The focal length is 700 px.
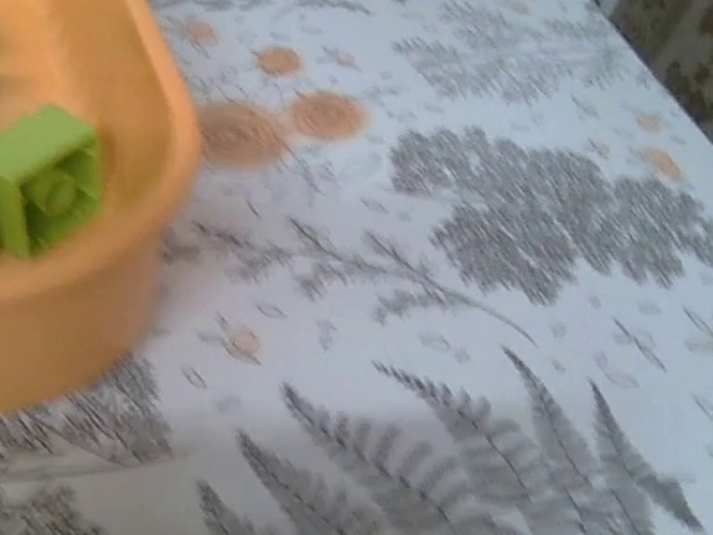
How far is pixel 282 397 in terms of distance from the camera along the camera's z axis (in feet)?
0.64

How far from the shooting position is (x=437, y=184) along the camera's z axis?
0.887 feet

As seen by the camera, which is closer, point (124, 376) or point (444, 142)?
point (124, 376)

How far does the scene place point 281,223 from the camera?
0.24 m

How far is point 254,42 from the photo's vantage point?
0.31 metres

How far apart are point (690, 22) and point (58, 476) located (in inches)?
16.77

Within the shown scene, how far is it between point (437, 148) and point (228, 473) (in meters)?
0.16

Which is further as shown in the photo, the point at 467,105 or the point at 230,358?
the point at 467,105

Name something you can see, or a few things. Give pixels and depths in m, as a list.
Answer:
- orange bin (56, 347): 0.148 m

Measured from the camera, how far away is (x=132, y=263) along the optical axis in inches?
5.68

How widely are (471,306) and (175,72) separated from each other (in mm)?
119

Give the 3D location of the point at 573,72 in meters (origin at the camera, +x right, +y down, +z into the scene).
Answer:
(0.101, -0.091, 0.347)

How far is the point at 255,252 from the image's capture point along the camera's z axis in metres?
0.23

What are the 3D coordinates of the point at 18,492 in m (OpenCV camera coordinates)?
(-0.081, 0.054, 0.158)

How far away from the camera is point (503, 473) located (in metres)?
0.19

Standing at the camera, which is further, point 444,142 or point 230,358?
point 444,142

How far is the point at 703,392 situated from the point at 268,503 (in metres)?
0.14

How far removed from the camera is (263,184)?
249 mm
